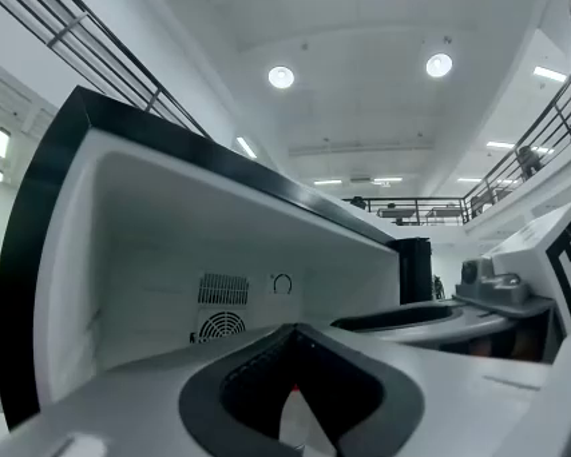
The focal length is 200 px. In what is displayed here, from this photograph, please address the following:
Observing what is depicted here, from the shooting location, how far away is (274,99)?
4.95 meters

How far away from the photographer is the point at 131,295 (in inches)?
8.79

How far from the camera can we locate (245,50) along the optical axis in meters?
3.65

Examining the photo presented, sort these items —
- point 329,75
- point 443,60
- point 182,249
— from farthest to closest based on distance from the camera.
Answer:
point 329,75 → point 443,60 → point 182,249

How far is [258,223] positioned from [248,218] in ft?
0.05

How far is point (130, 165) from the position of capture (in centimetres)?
8.9

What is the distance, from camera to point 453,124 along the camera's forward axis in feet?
14.29

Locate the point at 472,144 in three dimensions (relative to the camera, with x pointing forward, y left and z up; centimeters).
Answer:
(460.1, -589.4, 262.7)

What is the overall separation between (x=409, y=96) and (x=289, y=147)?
162.44 inches

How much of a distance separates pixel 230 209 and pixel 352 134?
670.8 cm

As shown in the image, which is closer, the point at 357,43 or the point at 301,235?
the point at 301,235

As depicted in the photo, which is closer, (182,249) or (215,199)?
(215,199)

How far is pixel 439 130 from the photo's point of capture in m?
4.73

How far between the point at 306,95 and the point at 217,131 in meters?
2.61

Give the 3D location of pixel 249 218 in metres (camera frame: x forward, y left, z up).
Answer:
(0.165, 0.030, 0.008)

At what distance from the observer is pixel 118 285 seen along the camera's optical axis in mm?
214

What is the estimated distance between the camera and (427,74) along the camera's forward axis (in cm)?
333.6

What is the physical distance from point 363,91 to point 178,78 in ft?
13.96

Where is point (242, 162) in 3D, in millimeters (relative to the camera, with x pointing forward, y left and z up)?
(129, 29, 44)

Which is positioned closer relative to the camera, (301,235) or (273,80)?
(301,235)

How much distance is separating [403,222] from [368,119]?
331.6 centimetres

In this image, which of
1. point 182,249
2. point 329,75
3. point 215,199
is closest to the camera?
point 215,199

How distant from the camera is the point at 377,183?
7.78 metres
